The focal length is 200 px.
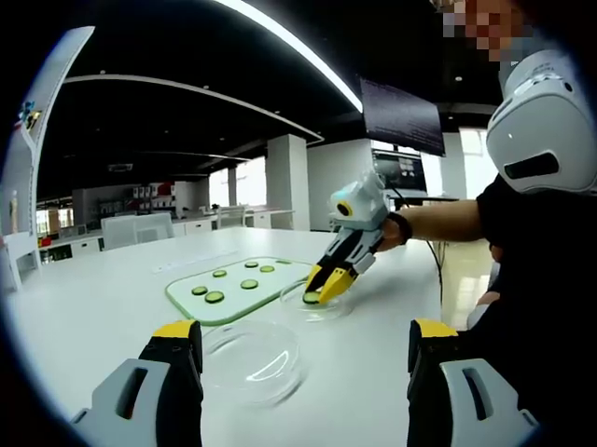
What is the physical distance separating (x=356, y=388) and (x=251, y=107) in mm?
3719

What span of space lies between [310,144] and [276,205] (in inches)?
82.36

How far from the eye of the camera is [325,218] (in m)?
5.362

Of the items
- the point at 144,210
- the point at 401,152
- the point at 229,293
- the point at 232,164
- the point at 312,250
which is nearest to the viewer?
the point at 229,293

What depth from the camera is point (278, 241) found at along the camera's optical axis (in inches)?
30.22

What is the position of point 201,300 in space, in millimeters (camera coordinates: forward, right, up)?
(269, -166, -117)

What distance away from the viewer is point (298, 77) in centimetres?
244.7

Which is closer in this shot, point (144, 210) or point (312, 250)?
point (312, 250)

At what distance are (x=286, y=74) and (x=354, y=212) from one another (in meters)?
3.114

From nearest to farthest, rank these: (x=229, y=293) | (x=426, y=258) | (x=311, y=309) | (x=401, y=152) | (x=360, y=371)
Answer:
(x=360, y=371)
(x=311, y=309)
(x=229, y=293)
(x=426, y=258)
(x=401, y=152)

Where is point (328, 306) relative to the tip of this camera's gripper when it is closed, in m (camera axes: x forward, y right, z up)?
(0.146, 0.038, -0.066)

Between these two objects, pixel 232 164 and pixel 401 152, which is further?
pixel 232 164

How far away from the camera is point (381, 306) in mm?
253

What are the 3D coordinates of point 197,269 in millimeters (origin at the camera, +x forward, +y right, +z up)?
(434, -268, -106)

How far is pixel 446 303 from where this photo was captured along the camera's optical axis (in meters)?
1.415

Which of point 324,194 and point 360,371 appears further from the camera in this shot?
point 324,194

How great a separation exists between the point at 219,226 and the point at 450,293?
120.96 inches

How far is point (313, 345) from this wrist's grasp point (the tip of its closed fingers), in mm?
100

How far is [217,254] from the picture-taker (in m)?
0.580

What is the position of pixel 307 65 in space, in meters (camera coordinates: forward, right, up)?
(2.148, 0.041, 2.347)

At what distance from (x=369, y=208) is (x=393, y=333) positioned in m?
0.174

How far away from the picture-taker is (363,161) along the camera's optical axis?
15.323 feet

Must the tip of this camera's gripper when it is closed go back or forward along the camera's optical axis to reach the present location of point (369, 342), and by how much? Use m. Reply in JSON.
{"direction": "forward", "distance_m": 0.056}

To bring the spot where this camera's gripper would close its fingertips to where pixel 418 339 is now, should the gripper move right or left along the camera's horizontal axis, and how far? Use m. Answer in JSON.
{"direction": "right", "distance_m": 0.061}

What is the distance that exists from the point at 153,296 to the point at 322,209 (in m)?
5.206

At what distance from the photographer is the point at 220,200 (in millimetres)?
5950

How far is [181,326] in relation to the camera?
0.081 m
